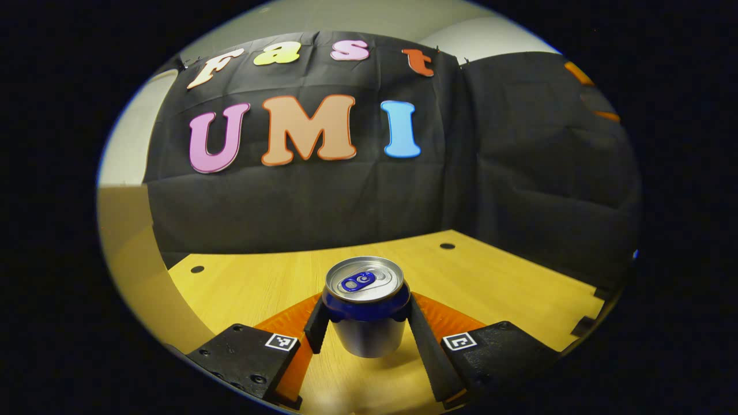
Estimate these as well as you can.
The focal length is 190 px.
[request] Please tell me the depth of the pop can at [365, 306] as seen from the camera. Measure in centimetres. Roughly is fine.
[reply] Around 10 cm.
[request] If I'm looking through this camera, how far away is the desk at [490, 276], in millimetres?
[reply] The depth is 345 mm.
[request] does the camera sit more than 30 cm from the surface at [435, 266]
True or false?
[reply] true
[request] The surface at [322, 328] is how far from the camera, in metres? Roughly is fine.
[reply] 0.10 m from the camera.
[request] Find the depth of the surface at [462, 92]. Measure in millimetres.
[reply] 647 mm, roughly.
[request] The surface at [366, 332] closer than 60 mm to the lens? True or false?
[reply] false
